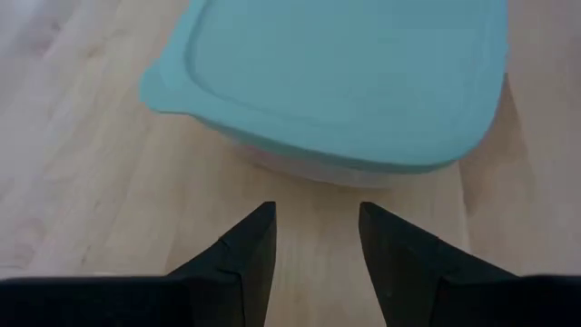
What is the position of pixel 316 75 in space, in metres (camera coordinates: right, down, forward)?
(0.012, -0.046, 0.149)

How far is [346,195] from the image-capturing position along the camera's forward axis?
7.43 inches

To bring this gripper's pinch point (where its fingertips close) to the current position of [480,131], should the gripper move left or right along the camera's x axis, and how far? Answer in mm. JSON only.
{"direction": "right", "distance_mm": 70}

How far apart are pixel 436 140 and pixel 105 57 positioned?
28.5cm

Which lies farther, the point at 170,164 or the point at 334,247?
the point at 170,164

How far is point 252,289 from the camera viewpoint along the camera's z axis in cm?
6.9

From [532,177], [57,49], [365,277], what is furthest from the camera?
[57,49]

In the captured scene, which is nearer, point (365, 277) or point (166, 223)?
point (365, 277)

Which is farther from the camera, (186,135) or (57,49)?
(57,49)

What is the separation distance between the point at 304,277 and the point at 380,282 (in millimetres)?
88

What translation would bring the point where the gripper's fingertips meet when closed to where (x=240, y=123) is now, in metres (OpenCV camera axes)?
(-0.033, -0.037, 0.017)

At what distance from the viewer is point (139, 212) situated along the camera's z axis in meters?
0.194

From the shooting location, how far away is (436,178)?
190mm

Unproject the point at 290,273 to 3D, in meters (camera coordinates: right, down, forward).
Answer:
(-0.002, 0.062, 0.169)

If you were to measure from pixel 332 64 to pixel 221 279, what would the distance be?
0.418 feet

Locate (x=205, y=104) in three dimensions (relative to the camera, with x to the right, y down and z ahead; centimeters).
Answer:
(-4.0, -2.9, 13.5)

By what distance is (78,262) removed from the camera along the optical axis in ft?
0.592

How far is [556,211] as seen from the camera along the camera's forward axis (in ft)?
0.577

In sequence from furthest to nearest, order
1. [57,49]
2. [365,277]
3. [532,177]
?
[57,49], [532,177], [365,277]

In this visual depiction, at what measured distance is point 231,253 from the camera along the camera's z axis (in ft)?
0.221

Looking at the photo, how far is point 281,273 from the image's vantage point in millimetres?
170

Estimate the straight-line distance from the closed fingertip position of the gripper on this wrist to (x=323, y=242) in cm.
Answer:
7.2

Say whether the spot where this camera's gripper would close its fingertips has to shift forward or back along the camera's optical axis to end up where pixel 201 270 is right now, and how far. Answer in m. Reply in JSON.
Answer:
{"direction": "back", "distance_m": 0.049}

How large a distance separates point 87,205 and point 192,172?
0.243 feet

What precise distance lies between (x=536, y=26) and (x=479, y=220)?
19.1 cm

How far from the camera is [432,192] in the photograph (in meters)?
0.186

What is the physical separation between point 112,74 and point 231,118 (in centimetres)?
19.2
